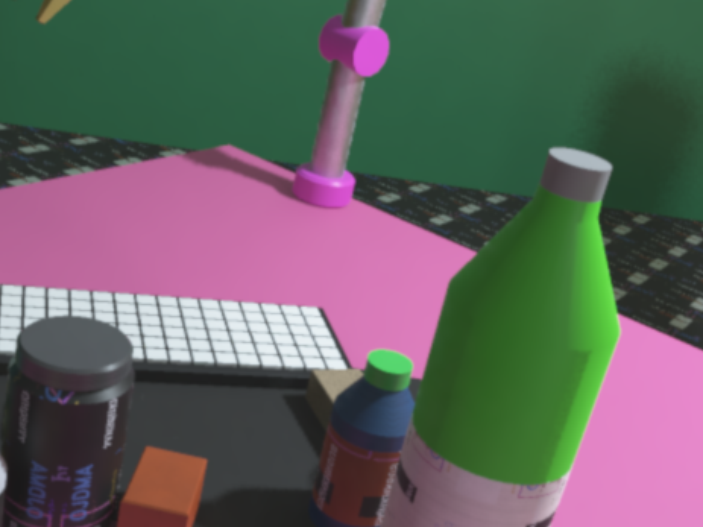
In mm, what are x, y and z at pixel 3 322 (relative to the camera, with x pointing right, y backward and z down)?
(-278, -813, 48)

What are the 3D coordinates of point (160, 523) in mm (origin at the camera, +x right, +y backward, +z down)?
(-116, -616, 158)

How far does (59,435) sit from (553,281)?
0.291 meters

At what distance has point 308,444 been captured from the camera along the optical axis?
2.558 ft

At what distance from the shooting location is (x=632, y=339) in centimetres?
109.8

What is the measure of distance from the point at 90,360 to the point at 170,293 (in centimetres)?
38.7

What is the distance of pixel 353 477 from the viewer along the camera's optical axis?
662 mm

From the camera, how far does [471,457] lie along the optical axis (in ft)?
1.662

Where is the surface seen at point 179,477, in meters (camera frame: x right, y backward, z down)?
(-0.109, -0.644, 0.136)

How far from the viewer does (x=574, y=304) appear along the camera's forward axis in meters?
0.482

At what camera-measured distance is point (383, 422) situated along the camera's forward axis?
65.0 centimetres

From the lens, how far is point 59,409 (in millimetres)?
570

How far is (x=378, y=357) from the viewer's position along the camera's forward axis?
0.661 metres

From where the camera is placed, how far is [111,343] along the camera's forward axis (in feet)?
1.968
